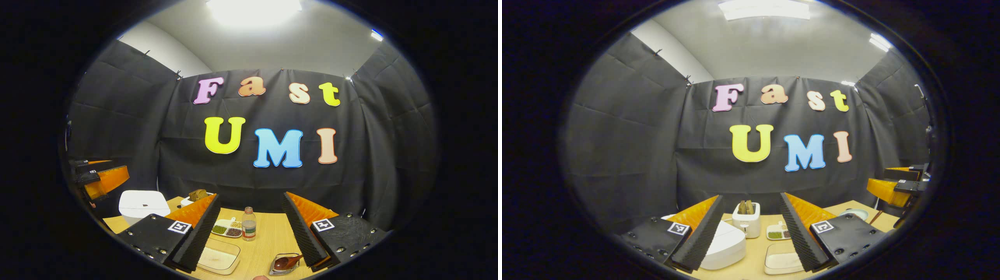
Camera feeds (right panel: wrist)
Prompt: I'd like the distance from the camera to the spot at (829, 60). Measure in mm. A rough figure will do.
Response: Estimated at 1641 millimetres.

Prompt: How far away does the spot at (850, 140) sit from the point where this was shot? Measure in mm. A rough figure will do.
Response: It's 887 millimetres away.

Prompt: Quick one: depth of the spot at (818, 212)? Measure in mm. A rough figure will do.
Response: It's roughly 89 millimetres from the lens.

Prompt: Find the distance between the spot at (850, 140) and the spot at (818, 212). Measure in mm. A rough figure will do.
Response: Approximately 1165 millimetres.

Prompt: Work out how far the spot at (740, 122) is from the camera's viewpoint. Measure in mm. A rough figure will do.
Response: The camera is 1009 millimetres from the spot at (740, 122).

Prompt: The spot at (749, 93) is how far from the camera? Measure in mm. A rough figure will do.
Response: About 1072 millimetres.

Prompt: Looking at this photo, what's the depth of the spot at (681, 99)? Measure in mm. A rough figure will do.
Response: 1109 millimetres or so.

